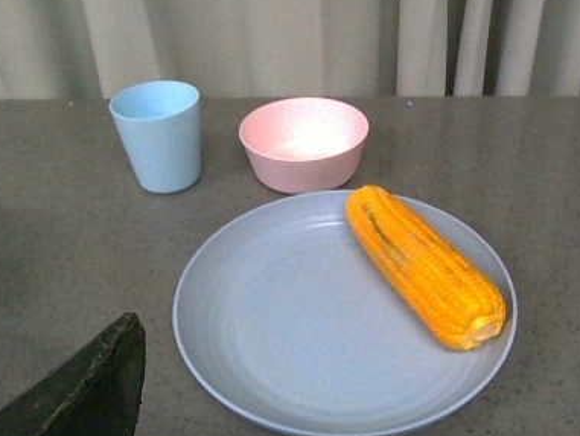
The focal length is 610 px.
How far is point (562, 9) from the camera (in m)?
0.681
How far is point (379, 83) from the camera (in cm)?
74.6
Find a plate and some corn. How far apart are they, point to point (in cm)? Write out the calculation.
Plate: at (293, 330), depth ≈ 40.8 cm
Corn: at (455, 299), depth ≈ 37.5 cm
Difference across the image ≈ 10.7 cm
Depth difference = 40.8 - 37.5 = 3.3 cm
Total distance = √(difference across the image² + depth difference²) = √(10.7² + 3.3²) = 11.2 cm
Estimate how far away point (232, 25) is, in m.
0.704
